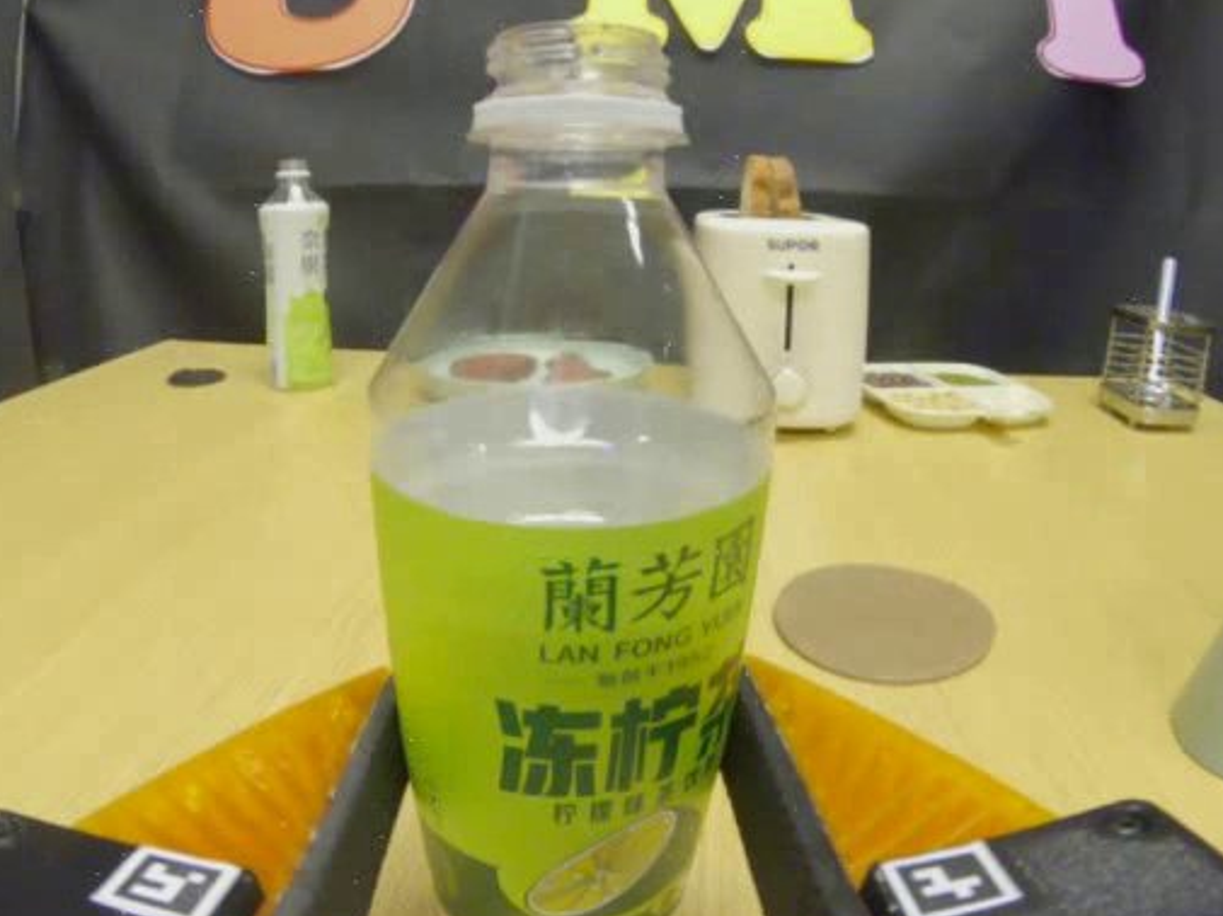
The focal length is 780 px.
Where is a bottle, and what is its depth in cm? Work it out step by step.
Position in the image: (575, 391)
Endpoints: (376, 505), (766, 487)
Size in pixels = √((766 − 376)² + (505 − 487)²) = 390 px
Real size ≈ 5.6 cm
Distance from the camera = focal length × real size / size in pixels = 780 × 5.6 / 390 = 11.2 cm
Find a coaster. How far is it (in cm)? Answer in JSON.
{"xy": [875, 621], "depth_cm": 26.7}
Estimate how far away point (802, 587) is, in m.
0.301
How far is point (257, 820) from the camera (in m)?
0.088
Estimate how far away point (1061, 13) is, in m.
0.666
